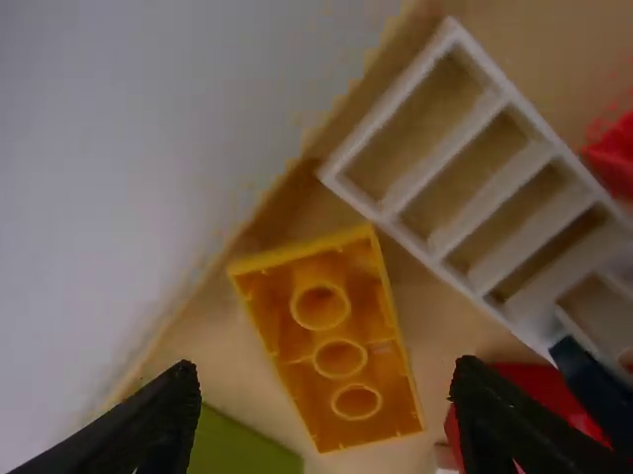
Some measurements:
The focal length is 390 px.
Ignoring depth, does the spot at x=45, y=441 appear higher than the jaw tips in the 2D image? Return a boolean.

false

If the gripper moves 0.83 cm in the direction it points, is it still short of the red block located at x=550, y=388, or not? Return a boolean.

true

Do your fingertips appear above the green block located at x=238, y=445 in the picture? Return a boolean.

true

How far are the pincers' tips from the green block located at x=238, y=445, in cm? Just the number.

6.3

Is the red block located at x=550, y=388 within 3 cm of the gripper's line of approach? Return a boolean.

false

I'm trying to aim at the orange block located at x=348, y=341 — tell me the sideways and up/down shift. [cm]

0.5 right and 0.9 up

